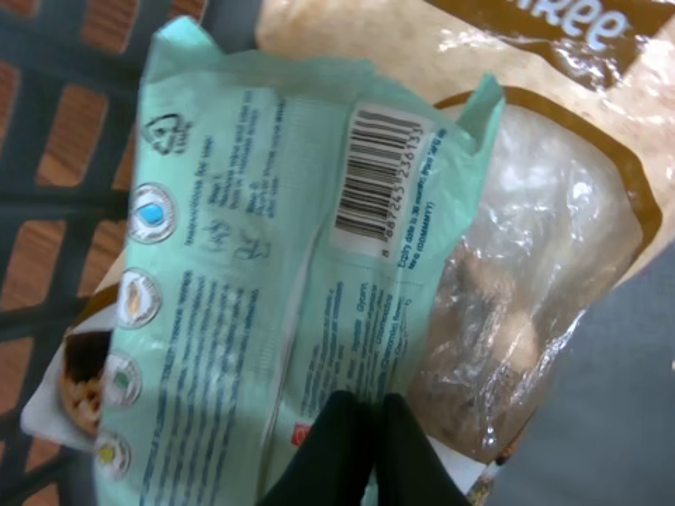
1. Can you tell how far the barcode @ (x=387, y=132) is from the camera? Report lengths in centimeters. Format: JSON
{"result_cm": 8.7}
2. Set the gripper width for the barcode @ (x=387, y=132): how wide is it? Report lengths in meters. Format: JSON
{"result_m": 0.013}
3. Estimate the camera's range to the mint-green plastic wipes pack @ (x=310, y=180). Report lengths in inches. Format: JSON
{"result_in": 3.6}
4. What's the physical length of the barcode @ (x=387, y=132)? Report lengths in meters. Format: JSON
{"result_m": 0.028}
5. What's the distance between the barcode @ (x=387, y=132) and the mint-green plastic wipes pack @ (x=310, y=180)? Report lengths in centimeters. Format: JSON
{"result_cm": 1.8}
